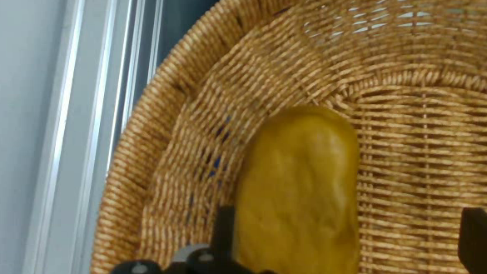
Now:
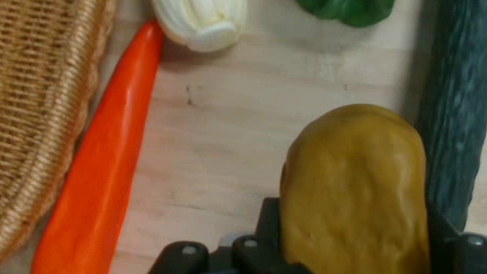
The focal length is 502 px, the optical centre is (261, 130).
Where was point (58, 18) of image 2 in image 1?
out of view
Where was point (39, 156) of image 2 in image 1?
out of view
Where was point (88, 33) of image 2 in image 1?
out of view
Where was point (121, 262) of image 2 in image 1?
out of view
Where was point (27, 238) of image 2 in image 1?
out of view
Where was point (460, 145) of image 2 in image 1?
out of view
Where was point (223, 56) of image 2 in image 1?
out of view
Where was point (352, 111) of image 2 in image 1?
moved
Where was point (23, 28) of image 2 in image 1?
out of view
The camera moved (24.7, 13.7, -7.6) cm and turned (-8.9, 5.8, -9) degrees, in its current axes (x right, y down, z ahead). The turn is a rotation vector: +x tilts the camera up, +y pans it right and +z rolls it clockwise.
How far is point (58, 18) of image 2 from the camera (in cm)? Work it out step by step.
Same point in image 1: out of view, so can't triangulate
Depth by eye ≈ 32.2 cm
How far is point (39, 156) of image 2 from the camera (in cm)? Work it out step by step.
Same point in image 1: out of view, so can't triangulate
Depth by eye ≈ 26.6 cm
